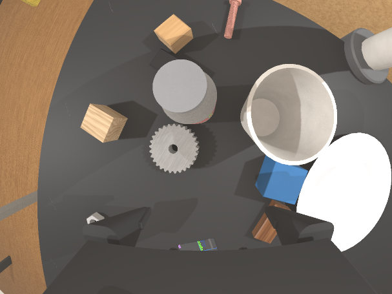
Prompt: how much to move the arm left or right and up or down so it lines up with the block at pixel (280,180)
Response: Right by 78 mm, then up by 7 mm

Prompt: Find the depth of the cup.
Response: 195 mm

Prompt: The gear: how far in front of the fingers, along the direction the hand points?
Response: 76 mm

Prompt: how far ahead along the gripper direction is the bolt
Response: 88 mm

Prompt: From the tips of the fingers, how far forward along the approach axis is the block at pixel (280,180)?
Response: 51 mm

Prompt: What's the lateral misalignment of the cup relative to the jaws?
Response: Right by 90 mm

